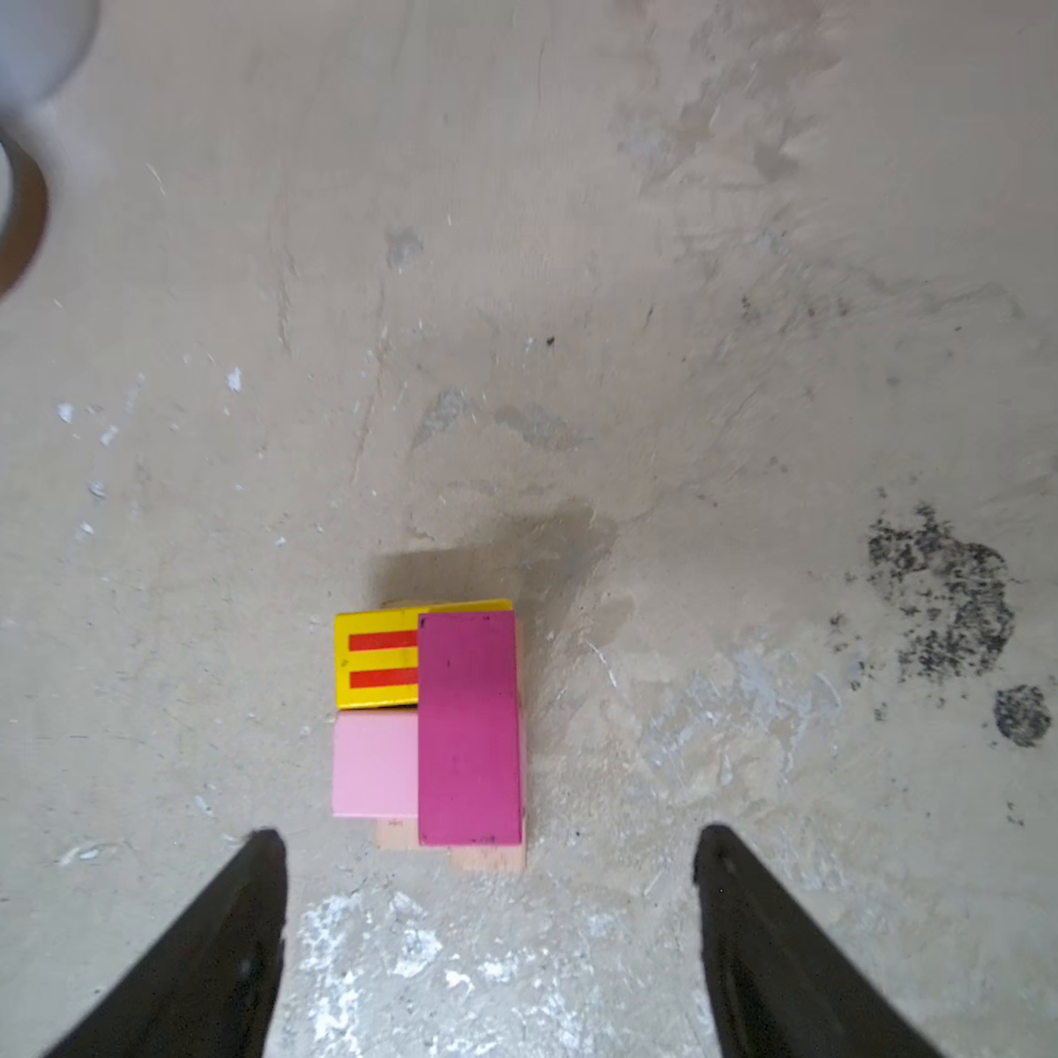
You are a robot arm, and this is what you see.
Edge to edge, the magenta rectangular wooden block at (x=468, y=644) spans 0.029 m.
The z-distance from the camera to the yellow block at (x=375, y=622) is 0.191 m.
